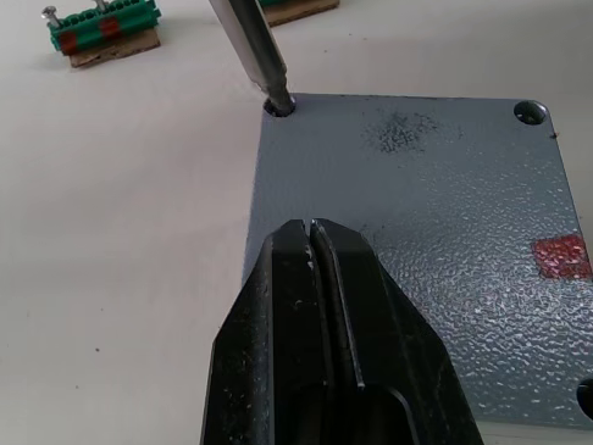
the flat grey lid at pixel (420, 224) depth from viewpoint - 111 millimetres.
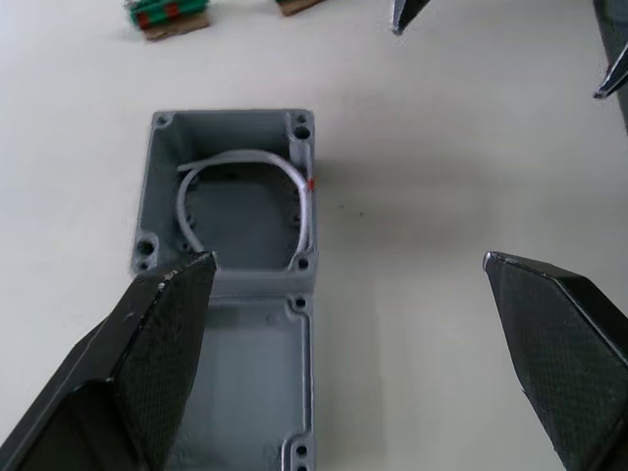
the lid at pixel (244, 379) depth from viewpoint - 174 millimetres.
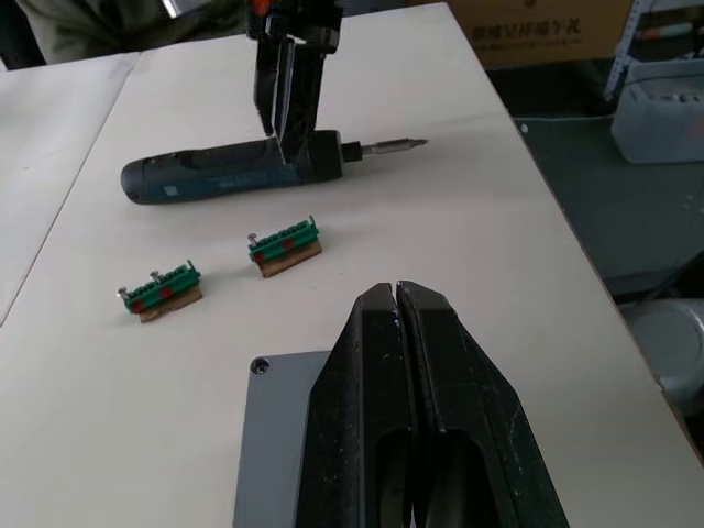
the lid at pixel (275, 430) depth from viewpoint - 167 millimetres.
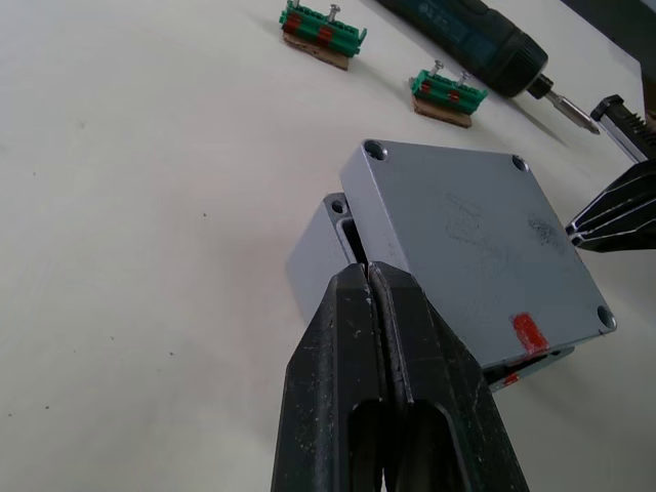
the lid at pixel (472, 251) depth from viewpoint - 113 millimetres.
